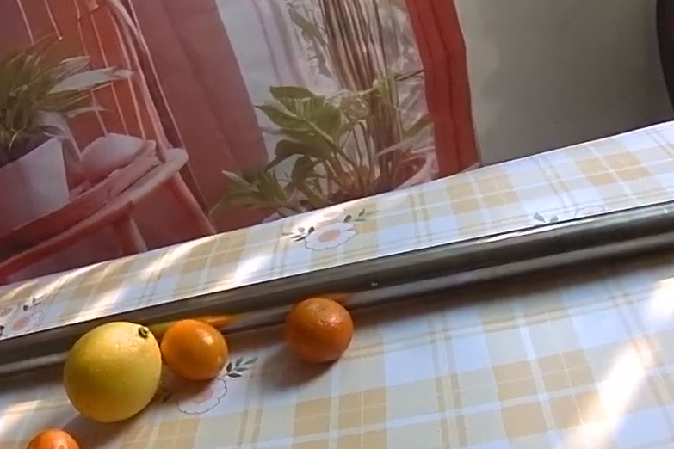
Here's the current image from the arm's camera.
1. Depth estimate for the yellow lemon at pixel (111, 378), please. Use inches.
approximately 13.5 in
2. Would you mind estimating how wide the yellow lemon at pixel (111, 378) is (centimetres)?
approximately 5.6 cm
